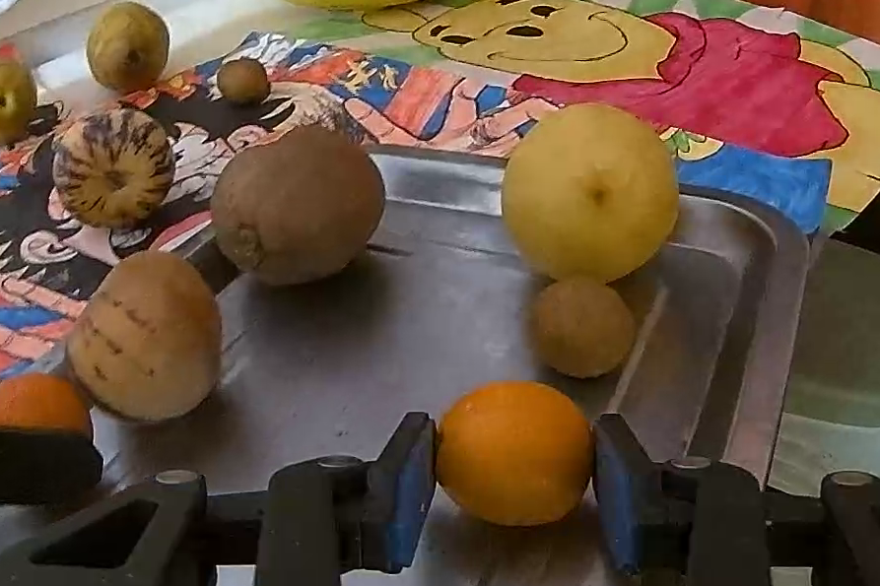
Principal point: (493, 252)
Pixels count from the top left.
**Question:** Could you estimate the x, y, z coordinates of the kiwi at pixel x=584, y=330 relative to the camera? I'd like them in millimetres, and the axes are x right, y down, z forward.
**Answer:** (19, 20, 191)

